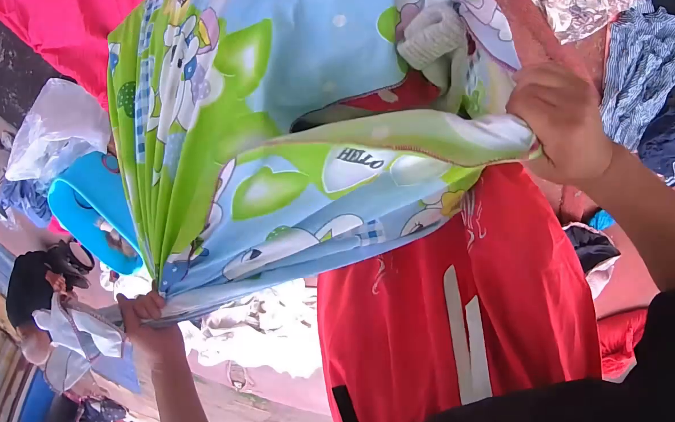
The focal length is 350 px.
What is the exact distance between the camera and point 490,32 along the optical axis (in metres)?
0.321

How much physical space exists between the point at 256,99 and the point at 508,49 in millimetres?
304

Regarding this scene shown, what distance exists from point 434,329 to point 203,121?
1.727 feet

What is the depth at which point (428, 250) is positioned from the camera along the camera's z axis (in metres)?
0.781

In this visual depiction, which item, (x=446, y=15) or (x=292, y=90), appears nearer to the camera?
(x=446, y=15)

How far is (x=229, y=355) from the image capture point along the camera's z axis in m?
1.394

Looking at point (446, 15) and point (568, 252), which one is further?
point (568, 252)

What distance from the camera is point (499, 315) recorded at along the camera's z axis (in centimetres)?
52.7

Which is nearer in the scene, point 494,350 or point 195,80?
point 195,80

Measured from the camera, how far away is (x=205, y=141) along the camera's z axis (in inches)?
17.43

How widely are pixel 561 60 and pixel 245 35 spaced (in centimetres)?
78.1

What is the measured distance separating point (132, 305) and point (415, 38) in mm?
535

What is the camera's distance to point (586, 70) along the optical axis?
718 millimetres

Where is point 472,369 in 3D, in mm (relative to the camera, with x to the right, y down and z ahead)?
(215, 273, 517)

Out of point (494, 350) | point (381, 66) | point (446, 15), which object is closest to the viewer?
point (446, 15)

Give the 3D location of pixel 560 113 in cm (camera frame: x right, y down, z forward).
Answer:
(17.1, -7.4, 22.4)

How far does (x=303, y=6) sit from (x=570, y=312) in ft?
2.067

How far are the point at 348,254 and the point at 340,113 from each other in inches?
9.29

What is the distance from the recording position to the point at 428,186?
59.6cm

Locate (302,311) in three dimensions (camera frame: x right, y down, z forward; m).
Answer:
(-0.157, 0.421, 1.441)

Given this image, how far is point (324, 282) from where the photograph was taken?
876mm

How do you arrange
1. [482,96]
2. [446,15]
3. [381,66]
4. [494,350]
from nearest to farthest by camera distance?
[446,15], [482,96], [381,66], [494,350]

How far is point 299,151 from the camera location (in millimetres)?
435
